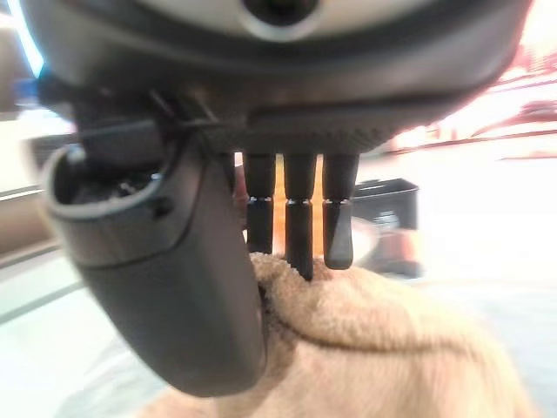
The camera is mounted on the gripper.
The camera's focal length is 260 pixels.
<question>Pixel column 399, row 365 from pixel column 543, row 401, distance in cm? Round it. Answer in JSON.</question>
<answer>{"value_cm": 13}</answer>
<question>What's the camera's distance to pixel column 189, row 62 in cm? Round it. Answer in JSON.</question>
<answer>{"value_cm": 4}</answer>
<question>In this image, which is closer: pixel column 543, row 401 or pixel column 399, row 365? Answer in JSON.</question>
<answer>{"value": "pixel column 399, row 365"}</answer>
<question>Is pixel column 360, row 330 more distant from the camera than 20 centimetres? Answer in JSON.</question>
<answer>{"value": false}</answer>
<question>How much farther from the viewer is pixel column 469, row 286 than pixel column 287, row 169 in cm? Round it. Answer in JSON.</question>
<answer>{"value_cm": 11}</answer>
